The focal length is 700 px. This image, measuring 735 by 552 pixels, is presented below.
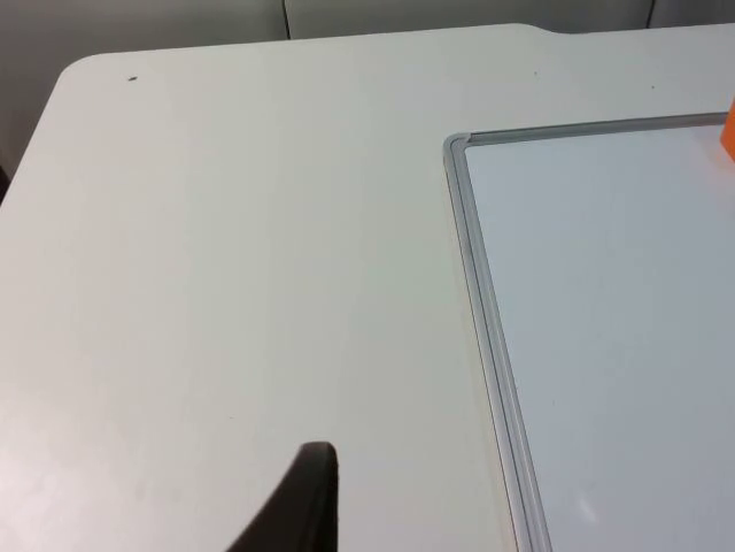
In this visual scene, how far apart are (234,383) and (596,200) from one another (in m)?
0.31

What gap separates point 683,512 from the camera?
0.39 metres

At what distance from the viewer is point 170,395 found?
0.46 meters

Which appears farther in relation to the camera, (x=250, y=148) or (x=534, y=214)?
(x=250, y=148)

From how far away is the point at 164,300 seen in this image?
0.51 meters

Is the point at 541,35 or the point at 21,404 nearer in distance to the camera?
the point at 21,404

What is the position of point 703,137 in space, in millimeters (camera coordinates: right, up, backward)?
(276, 126, -592)

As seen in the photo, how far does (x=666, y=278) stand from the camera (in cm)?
49.3

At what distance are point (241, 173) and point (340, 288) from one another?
161 millimetres

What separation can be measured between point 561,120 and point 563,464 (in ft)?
1.10

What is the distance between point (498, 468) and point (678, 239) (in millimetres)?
231

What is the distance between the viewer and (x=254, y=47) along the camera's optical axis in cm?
74.0

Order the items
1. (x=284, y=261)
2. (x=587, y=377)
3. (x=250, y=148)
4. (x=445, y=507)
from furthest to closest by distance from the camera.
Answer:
(x=250, y=148) → (x=284, y=261) → (x=587, y=377) → (x=445, y=507)

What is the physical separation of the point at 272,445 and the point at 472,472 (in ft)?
0.40

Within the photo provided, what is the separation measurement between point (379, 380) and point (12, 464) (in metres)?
0.23

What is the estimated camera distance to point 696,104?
0.63m

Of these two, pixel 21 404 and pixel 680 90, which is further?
pixel 680 90

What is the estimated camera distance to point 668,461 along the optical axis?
40.4cm

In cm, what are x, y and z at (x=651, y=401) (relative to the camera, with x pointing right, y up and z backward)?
(17.0, -6.9, -43.0)

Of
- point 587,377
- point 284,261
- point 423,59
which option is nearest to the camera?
point 587,377

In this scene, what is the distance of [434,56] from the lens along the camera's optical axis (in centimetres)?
70.8

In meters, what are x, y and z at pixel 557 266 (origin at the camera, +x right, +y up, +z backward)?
(0.134, 0.016, -0.507)

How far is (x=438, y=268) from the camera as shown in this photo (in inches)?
20.32
